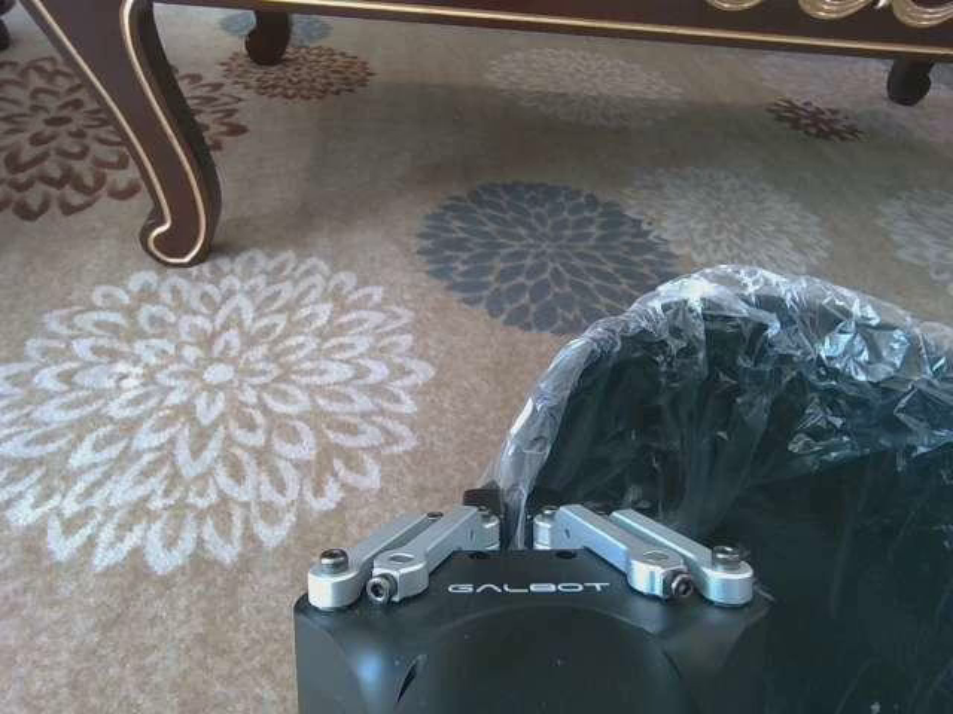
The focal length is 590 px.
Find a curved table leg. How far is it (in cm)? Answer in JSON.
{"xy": [265, 43], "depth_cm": 120.1}
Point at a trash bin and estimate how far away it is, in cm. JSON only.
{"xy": [763, 409], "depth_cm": 23.5}
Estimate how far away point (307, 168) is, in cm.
94.7
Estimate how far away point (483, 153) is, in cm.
104.5
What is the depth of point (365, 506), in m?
0.542
